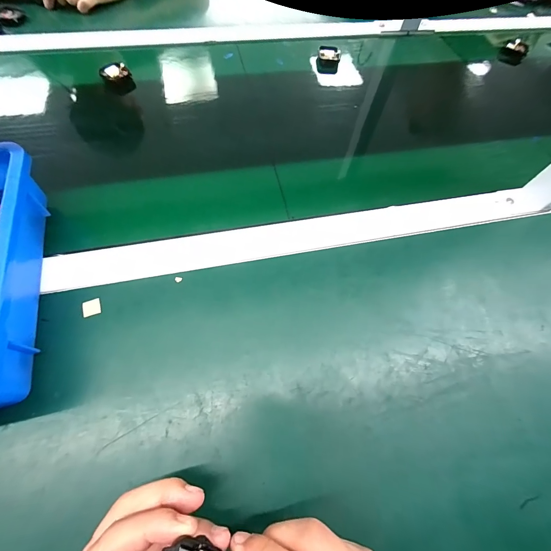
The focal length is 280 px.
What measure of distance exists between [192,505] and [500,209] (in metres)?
0.44

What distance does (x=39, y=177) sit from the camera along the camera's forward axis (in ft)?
2.67

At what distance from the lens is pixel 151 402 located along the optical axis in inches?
9.41

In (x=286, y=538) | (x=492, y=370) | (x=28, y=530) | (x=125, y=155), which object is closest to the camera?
(x=286, y=538)

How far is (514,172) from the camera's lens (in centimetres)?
37.8

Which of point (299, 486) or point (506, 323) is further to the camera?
point (506, 323)

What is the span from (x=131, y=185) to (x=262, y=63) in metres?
0.32

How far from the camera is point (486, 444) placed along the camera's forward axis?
0.801 feet

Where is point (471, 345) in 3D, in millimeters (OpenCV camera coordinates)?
(193, 69, 274)

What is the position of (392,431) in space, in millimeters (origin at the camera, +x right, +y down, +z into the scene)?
(103, 137, 243)

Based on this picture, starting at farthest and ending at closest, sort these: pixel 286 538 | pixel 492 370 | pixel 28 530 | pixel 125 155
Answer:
1. pixel 125 155
2. pixel 492 370
3. pixel 28 530
4. pixel 286 538

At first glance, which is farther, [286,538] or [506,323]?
[506,323]

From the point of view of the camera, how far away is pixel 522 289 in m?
0.31

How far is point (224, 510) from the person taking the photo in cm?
21.1

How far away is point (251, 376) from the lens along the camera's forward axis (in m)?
0.25

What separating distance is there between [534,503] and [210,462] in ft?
0.87

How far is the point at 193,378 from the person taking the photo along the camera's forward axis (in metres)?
0.25

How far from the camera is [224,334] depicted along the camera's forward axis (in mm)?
264

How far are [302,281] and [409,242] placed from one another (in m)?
0.14

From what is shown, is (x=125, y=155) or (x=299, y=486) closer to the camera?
(x=299, y=486)

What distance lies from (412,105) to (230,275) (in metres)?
0.77

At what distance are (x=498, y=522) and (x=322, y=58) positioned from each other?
25.10 inches

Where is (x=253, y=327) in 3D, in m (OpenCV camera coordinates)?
(-0.021, 0.050, 0.267)
